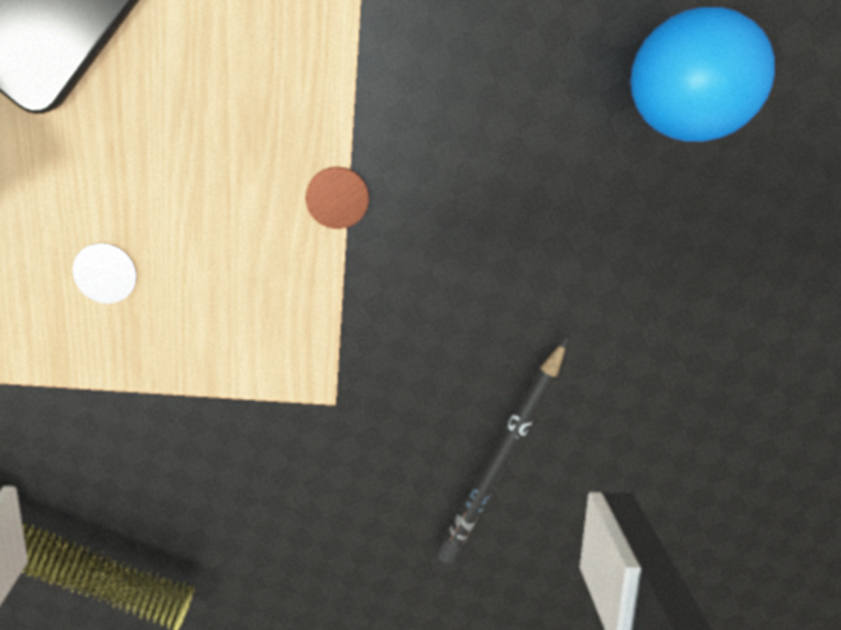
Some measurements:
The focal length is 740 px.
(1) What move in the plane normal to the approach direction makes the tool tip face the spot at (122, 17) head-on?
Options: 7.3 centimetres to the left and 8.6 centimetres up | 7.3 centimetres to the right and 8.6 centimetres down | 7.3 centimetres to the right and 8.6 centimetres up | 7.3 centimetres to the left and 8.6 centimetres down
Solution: 7.3 centimetres to the left and 8.6 centimetres up
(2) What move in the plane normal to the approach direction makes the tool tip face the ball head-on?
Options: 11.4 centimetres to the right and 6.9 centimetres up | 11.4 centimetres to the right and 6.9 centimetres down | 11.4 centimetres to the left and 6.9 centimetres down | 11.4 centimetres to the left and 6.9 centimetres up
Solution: 11.4 centimetres to the right and 6.9 centimetres up
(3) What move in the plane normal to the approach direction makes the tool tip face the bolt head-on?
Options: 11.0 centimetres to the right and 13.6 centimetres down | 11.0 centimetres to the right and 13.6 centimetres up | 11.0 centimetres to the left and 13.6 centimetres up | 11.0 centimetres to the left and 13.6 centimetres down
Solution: 11.0 centimetres to the left and 13.6 centimetres down
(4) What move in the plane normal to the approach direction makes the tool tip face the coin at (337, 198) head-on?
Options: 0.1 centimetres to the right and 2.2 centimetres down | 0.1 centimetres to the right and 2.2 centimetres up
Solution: 0.1 centimetres to the right and 2.2 centimetres up
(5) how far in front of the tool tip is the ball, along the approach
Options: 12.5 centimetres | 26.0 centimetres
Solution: 12.5 centimetres
